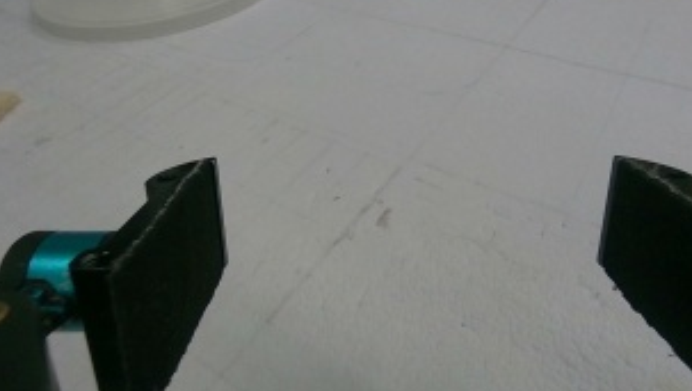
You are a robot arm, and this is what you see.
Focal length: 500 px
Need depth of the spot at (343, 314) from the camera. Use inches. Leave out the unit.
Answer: 7.1
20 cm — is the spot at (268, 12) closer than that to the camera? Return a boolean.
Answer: False
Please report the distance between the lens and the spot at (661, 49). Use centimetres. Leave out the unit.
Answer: 28.7
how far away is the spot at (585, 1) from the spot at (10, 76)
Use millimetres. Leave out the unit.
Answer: 402
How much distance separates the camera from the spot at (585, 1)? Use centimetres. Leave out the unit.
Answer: 34.2
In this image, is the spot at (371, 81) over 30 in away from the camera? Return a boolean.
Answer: False
